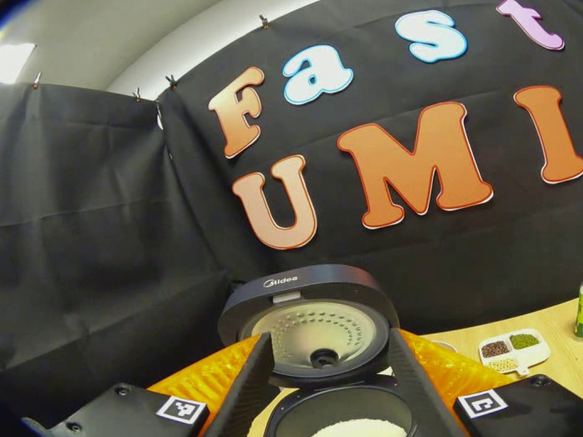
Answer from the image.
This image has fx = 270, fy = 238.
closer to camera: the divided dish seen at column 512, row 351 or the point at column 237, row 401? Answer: the point at column 237, row 401
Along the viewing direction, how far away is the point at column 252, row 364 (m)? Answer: 0.110 metres
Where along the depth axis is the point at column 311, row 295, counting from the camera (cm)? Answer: 27.6 centimetres
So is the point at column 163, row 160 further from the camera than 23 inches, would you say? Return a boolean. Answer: true
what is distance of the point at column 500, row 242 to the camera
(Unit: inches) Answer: 20.8 inches
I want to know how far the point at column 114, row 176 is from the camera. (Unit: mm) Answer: 807 millimetres
